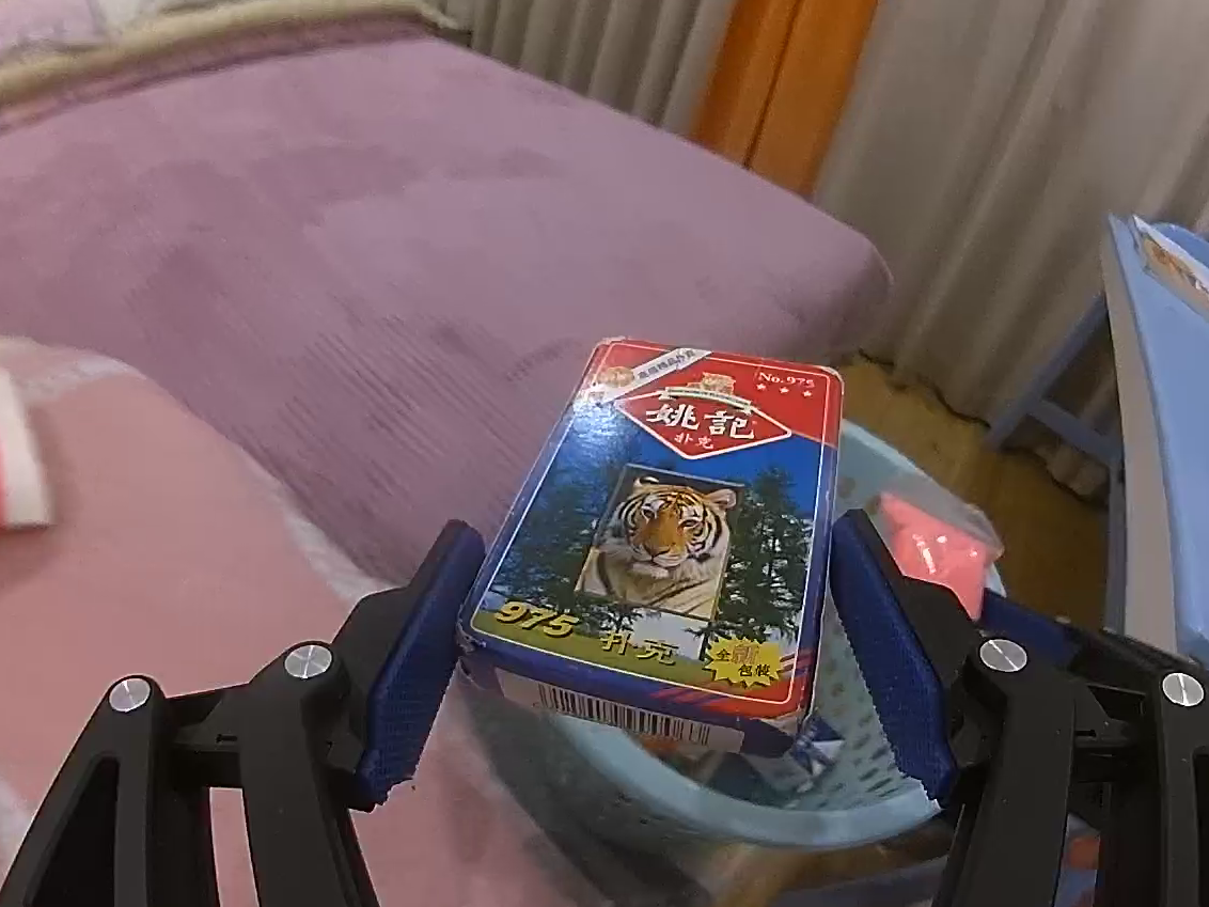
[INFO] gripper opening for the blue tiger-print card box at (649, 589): 0.06 metres.
